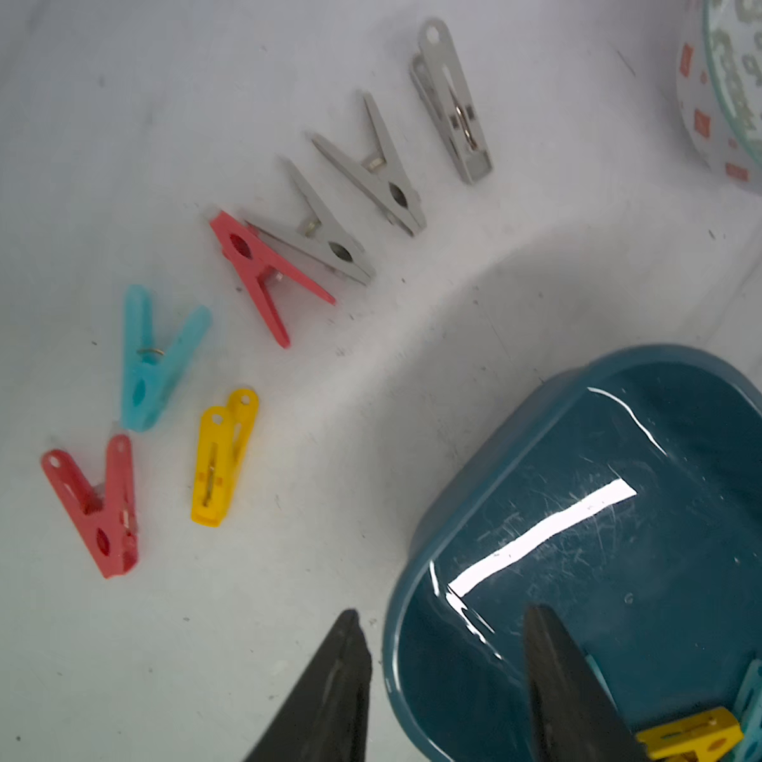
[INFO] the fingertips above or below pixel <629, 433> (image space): below
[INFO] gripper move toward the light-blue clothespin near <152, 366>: 0.116 meters to the left / 0.014 meters up / 0.097 meters forward
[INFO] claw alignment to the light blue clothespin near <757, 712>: 0.165 meters to the right / 0.154 meters down
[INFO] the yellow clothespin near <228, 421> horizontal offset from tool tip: 0.087 meters to the left
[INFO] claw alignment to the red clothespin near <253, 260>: 0.074 meters to the left / 0.051 meters up
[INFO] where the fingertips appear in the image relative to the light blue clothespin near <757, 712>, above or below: above
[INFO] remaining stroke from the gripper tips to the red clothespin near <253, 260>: 0.113 meters
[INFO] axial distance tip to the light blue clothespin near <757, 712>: 0.062 meters
